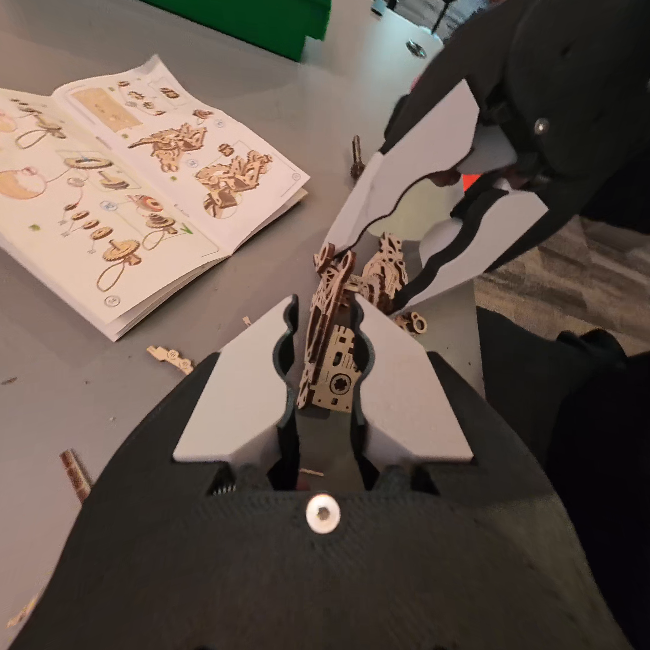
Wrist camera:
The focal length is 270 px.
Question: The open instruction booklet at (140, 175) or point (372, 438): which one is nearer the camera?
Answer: point (372, 438)

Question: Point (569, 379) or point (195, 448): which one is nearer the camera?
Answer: point (195, 448)

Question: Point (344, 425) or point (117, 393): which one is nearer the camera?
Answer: point (117, 393)

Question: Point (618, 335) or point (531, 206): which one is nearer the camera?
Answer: point (531, 206)

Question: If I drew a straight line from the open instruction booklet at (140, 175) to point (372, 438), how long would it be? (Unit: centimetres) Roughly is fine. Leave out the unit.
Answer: 22

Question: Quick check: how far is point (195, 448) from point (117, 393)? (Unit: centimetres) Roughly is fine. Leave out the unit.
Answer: 11

